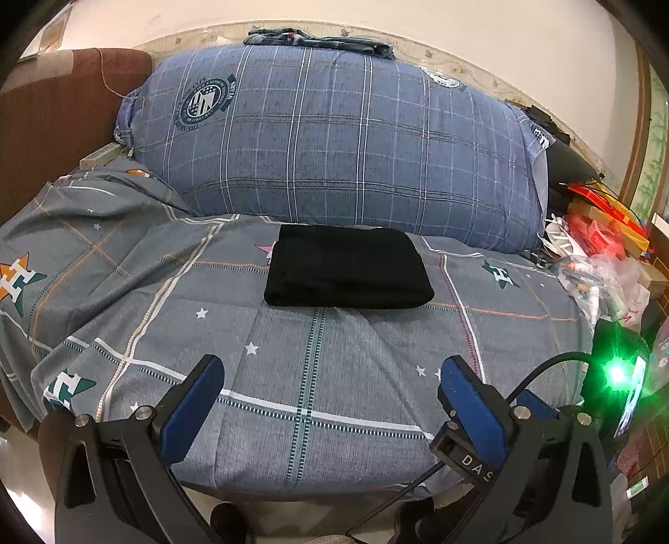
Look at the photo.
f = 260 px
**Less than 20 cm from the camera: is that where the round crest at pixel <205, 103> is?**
no

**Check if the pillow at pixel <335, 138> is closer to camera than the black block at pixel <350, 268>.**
no

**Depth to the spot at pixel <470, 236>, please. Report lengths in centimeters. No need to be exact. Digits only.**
64

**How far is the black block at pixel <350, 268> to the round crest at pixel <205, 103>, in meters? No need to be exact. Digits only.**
0.55

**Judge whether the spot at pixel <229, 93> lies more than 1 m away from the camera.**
no

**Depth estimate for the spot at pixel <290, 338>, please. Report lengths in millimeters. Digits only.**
304

